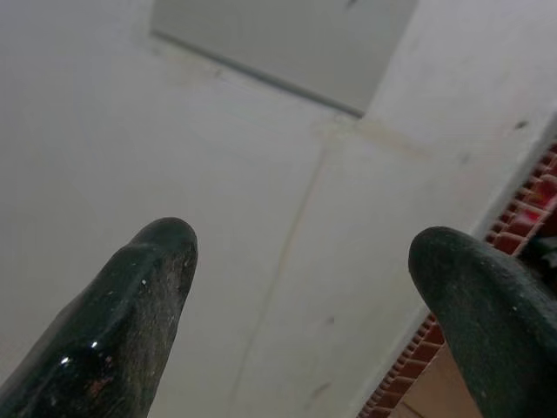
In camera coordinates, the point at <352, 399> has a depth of 30.0 inches.
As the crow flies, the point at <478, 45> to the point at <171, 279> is 18.7 inches.
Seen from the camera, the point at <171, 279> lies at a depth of 3.2 inches.
